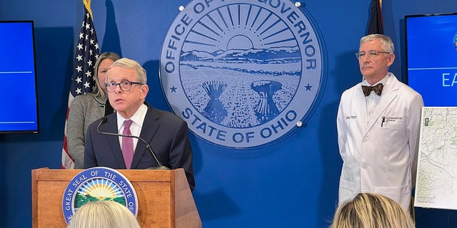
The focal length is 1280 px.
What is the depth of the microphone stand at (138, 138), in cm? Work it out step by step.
Endpoints: (100, 119), (169, 169)
Physical span ≈ 39.1 cm
Span in pixels = √((169 - 100)² + (169 - 119)²) = 85 px
Distance from the camera = focal length · physical span / span in pixels = 1280 · 39.1 / 85 = 588.8 cm
